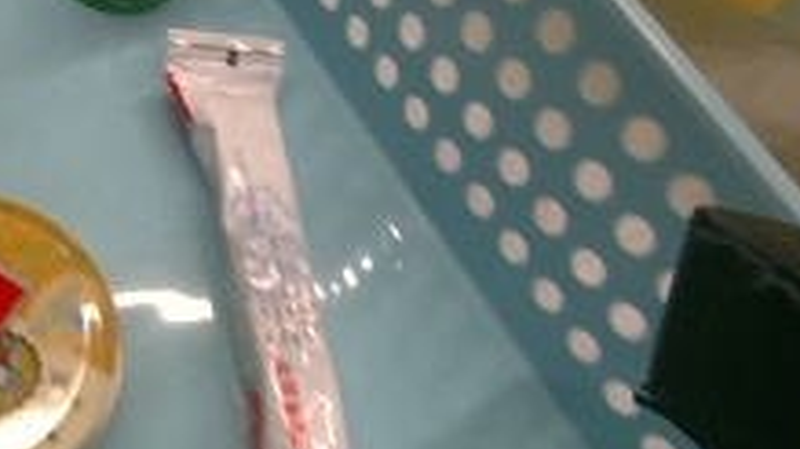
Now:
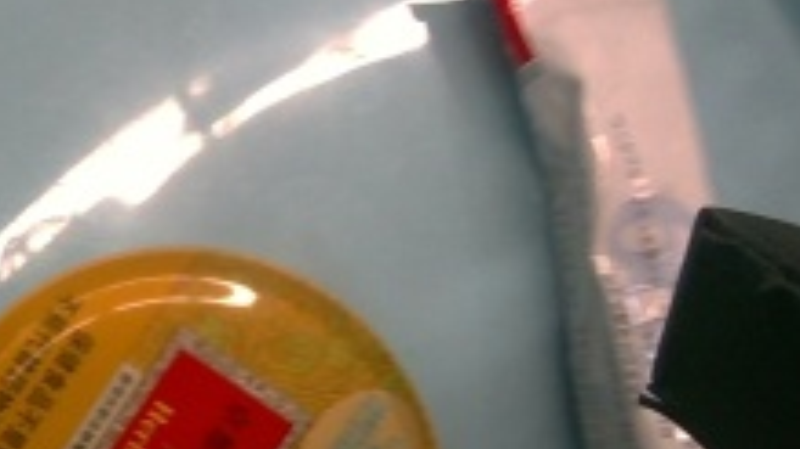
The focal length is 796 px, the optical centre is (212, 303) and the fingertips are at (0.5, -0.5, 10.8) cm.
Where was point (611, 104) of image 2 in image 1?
[235, 142]
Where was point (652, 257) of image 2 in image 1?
[256, 221]
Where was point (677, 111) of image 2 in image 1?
[276, 149]
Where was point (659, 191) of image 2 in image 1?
[262, 186]
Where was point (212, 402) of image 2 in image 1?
out of view
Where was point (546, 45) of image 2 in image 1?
[198, 112]
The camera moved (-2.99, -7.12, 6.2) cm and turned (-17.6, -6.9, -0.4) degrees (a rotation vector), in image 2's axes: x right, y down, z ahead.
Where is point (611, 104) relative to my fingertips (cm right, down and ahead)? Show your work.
Match in image 1: (235, 142)
Lens distortion: small
Without the rotation = (235, 142) rotated by (17.6, 6.9, 0.4) degrees = (344, -142)
Parallax in x = 344 − 611 = -267 px
Pixels from centre = 344 − 212 = 132 px
Depth = (focal length × move right − pixels from centre × move ahead) / parallax = (796 × (-2.99) − 132 × 6.2) / (-267) = (-2380.04 − 818.4) / (-267) = -3198.44 / (-267) = 12.0 cm
Right of the camera = (x − centre x) × depth / focal length = (611 − 212) × 12.0 / 796 = 6.0 cm
Down from the camera = (y − centre y) × depth / focal length = (104 − 303) × 12.0 / 796 = -3.0 cm
From the fingertips = (right, down, depth) − fingertips = (6.0, -3.0, 12.0) − (0.5, -0.5, 10.8) = (5.5, -2.5, 1.2) cm
If I closed now, would that point be between the fingertips? no
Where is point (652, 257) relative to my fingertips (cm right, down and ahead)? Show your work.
Match in image 1: (256, 221)
Lens distortion: small
Without the rotation = (256, 221) rotated by (17.6, 6.9, 0.4) degrees = (364, -46)
Parallax in y = -46 − 257 = -303 px
Pixels from centre = -46 − 303 = -349 px
Depth = (focal length × move down − pixels from centre × move ahead) / parallax = (796 × (-7.12) − (-349) × 6.2) / (-303) = (-5667.52 − (-2163.8)) / (-303) = -3503.72 / (-303) = 11.6 cm
Right of the camera = (x − centre x) × depth / focal length = (652 − 212) × 11.6 / 796 = 6.4 cm
Down from the camera = (y − centre y) × depth / focal length = (257 − 303) × 11.6 / 796 = -0.7 cm
From the fingertips = (right, down, depth) − fingertips = (6.4, -0.7, 11.6) − (0.5, -0.5, 10.8) = (5.9, -0.2, 0.8) cm
If I closed now, would that point be between the fingertips? no
